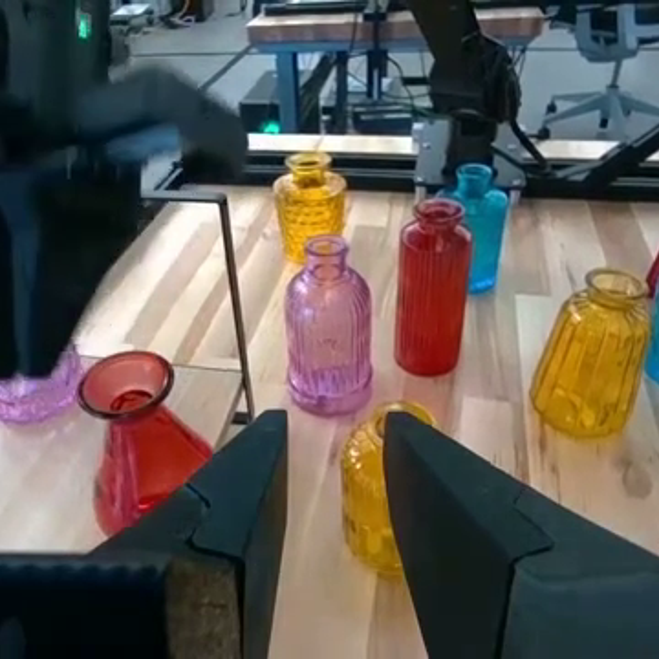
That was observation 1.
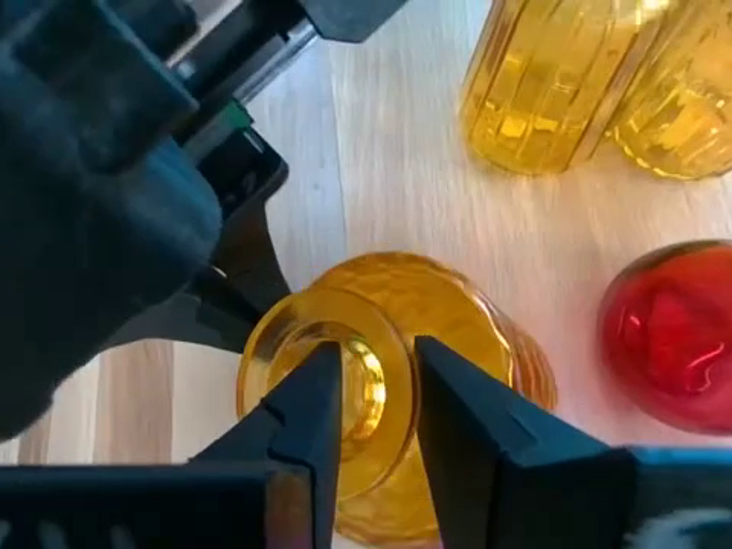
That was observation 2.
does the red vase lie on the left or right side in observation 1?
Right.
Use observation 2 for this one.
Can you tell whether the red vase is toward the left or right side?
Right.
